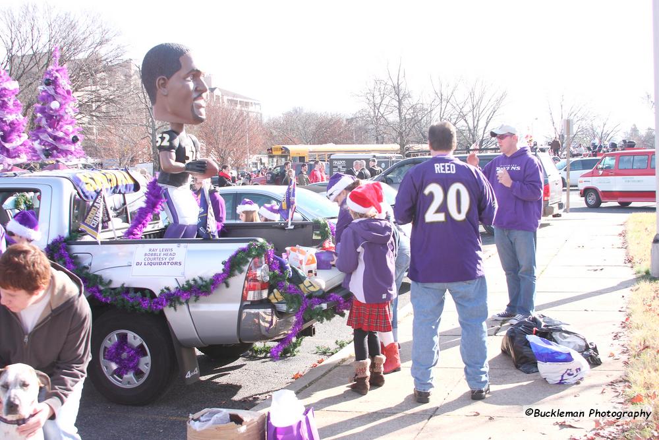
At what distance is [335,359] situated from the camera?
19.9 ft

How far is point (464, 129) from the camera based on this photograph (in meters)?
53.1

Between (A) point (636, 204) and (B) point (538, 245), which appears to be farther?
(A) point (636, 204)

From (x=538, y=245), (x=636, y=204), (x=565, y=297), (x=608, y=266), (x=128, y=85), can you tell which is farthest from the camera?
(x=128, y=85)

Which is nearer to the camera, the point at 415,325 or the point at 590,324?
the point at 415,325

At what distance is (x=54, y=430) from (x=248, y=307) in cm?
202

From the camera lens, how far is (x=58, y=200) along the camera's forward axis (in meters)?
5.45

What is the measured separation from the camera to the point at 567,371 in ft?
15.9

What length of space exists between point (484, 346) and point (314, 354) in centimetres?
240

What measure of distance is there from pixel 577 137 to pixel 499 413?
7377 centimetres

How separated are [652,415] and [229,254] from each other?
3.11 meters

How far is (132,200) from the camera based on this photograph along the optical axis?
685cm

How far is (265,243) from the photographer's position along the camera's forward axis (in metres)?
4.98

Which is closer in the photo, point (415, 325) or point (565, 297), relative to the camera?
point (415, 325)

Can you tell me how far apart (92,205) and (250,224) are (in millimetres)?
1943

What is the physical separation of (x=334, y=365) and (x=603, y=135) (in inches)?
2793

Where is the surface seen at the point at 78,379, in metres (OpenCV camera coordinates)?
(-1.24, 0.79, 3.11)

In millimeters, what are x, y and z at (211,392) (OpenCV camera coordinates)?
(-1065, 1548, 5641)

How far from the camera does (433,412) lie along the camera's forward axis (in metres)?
4.60

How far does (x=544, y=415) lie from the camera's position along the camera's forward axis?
4348 millimetres

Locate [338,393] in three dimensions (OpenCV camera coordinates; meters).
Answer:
(0.07, 1.43, 5.18)

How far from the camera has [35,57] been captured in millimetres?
35188

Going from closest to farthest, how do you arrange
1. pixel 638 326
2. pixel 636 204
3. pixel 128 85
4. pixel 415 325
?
pixel 415 325 → pixel 638 326 → pixel 636 204 → pixel 128 85
